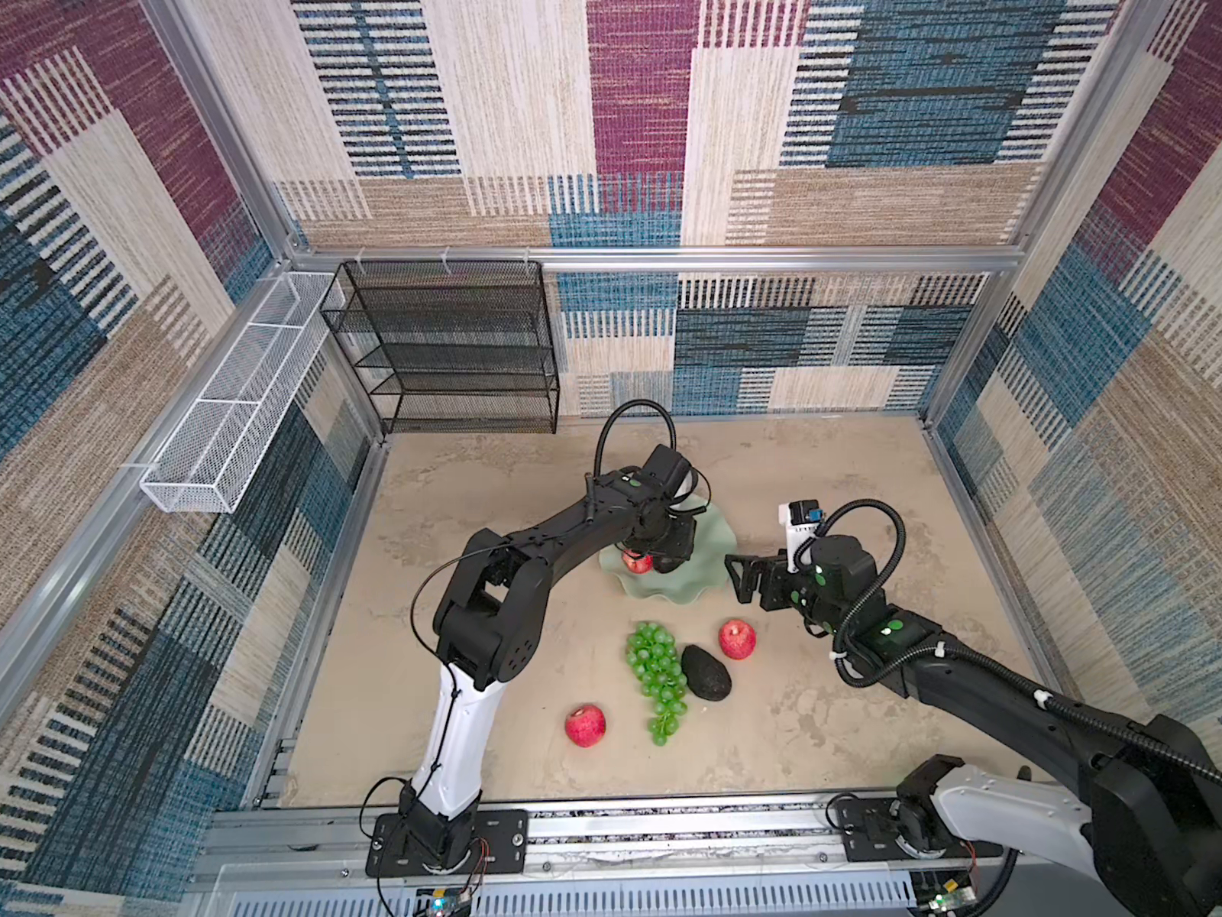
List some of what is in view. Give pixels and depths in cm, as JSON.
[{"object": "green grape bunch", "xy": [654, 659], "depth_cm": 86.8}, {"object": "black wire shelf rack", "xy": [441, 347], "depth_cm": 112.9}]
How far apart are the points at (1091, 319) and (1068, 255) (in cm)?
11.8
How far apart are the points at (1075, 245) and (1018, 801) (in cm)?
77.8
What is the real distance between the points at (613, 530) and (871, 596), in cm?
29.6
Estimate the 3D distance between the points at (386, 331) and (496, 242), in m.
0.291
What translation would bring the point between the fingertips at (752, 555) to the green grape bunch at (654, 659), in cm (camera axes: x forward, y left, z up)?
1.5, 14.3, -15.9
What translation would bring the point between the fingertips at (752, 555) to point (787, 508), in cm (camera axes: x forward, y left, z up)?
-9.2, -2.7, 7.4
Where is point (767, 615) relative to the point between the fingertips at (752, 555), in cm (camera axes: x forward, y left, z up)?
9.9, -4.5, -11.3
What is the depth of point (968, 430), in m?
1.158
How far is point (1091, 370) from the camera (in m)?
0.835
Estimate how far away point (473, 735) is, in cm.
61.0
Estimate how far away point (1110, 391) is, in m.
0.802
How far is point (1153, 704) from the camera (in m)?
0.749
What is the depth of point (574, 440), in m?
1.203
